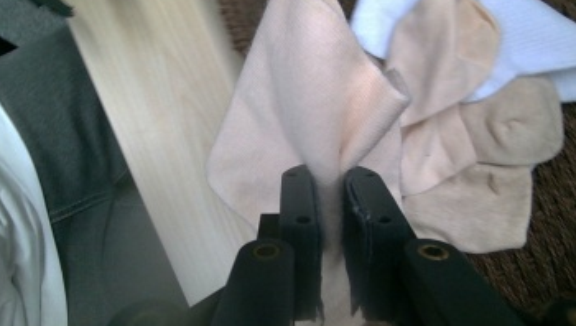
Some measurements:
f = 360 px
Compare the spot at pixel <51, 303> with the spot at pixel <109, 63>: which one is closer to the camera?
The spot at pixel <109, 63>
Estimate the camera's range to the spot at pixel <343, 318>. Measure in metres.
0.137 metres
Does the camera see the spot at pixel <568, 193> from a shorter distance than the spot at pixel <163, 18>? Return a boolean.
True
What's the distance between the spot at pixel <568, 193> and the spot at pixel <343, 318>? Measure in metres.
0.226 metres
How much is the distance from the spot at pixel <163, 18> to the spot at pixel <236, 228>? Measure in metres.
0.187 metres
